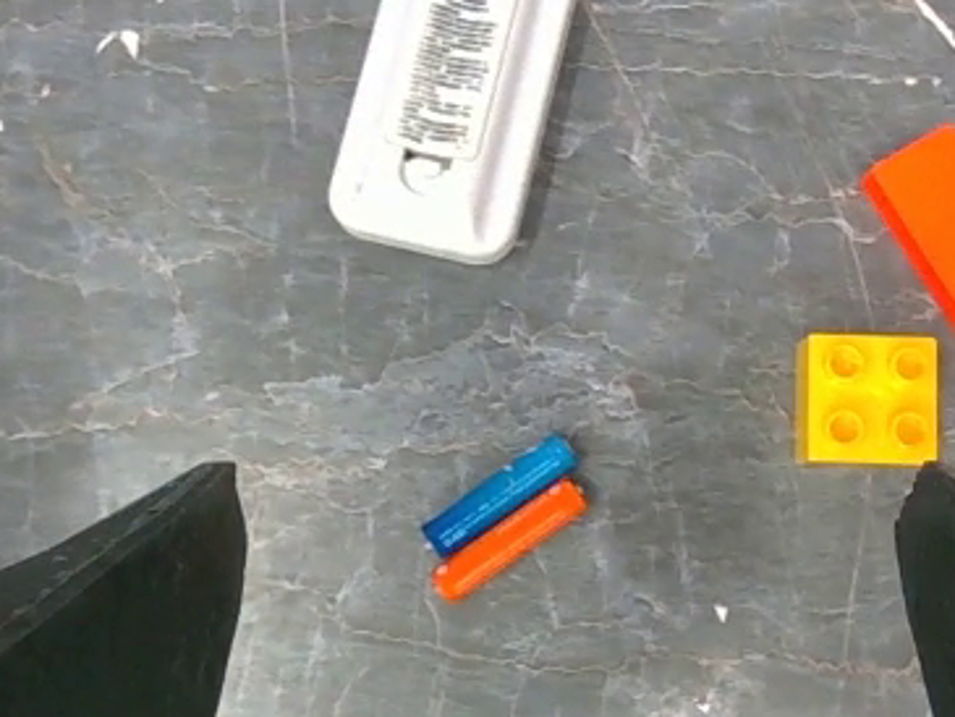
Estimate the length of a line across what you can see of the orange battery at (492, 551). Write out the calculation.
True size ≈ 4.3 cm
Edges: (437, 591), (580, 489)
Apparent size = √((580 - 437)² + (591 - 489)²) = 176 px
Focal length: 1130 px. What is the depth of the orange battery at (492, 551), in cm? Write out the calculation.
Depth = focal length × true size / apparent size = 1130 × 4.3 / 176 = 27.6 cm
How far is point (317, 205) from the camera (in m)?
0.30
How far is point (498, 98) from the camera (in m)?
0.28
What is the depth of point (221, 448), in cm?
29.5
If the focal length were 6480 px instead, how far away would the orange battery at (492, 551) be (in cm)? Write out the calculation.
Depth = focal length × true size / apparent size = 6480 × 4.3 / 176 = 158.3 cm
